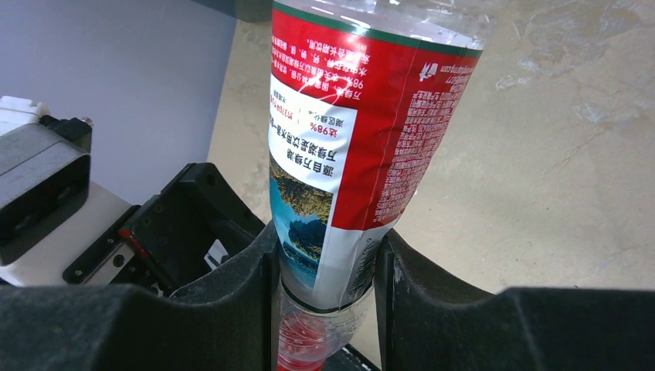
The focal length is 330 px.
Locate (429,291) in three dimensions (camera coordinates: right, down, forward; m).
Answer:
(0.020, 0.022, 0.071)

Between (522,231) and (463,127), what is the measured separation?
124mm

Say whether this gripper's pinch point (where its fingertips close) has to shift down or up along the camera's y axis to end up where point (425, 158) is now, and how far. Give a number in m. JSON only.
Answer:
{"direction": "up", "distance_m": 0.024}

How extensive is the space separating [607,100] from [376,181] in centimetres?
31.0

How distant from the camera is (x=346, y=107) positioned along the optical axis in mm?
76

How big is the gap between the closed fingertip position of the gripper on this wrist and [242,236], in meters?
0.074

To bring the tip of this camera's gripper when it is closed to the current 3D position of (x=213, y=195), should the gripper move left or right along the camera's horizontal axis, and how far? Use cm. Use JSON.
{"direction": "left", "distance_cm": 6.8}

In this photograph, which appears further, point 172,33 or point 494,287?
point 172,33

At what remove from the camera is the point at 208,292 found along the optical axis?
7.1 cm

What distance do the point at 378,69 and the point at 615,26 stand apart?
0.336 meters

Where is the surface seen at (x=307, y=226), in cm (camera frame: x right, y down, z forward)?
(-0.8, 1.1, 9.9)

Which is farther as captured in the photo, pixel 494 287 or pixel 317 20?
pixel 494 287

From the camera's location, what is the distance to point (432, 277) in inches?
3.26

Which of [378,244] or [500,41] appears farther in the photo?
[500,41]

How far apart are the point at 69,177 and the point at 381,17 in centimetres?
13.8

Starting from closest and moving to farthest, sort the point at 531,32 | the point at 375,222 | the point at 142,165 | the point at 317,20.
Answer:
the point at 317,20 < the point at 375,222 < the point at 531,32 < the point at 142,165

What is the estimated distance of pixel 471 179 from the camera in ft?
1.178

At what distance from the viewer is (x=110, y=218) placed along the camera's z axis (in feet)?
0.550

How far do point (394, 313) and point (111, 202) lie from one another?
0.157m

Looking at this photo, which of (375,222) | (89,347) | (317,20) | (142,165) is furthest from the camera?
(142,165)

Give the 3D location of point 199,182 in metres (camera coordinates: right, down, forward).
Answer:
(-0.076, -0.005, 0.188)

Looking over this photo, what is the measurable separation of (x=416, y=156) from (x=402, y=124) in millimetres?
12

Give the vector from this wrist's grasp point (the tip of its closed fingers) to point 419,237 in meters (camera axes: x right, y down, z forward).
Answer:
(0.103, 0.041, 0.247)

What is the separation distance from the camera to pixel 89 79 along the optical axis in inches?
21.38

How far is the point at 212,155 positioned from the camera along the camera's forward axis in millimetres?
702

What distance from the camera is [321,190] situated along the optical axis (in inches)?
3.56

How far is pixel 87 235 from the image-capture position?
6.23 inches
